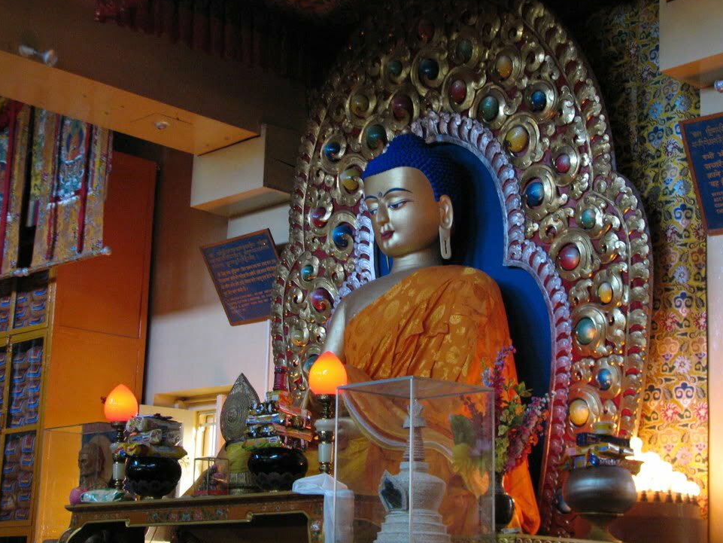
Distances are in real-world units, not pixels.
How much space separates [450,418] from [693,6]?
6.83 ft

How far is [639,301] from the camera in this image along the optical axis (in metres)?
4.35

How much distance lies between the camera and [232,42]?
5876 mm

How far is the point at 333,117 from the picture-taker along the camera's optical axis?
18.9ft

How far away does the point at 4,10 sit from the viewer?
206 inches

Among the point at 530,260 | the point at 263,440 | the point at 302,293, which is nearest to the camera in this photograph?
the point at 263,440

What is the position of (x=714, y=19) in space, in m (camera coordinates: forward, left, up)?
(4.32, -1.34, 0.96)

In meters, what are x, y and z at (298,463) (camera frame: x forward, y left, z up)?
(3.87, 0.22, -0.65)

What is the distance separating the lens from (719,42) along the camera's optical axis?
4.28 meters

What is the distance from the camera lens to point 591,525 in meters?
3.90

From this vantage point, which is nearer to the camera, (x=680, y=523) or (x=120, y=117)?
(x=680, y=523)

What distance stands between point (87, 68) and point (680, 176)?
9.25ft

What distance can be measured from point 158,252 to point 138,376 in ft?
2.72

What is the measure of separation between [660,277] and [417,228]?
42.4 inches

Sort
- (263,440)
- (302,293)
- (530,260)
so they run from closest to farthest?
(263,440), (530,260), (302,293)

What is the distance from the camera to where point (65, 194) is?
664 cm

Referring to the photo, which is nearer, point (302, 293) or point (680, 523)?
point (680, 523)

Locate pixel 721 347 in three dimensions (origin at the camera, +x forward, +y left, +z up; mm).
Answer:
(4278, -1355, -286)

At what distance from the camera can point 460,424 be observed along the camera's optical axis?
3.35 meters

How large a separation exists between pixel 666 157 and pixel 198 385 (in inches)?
131

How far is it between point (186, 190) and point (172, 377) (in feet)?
4.02

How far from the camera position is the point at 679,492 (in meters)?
4.12

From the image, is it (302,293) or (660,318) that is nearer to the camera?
(660,318)
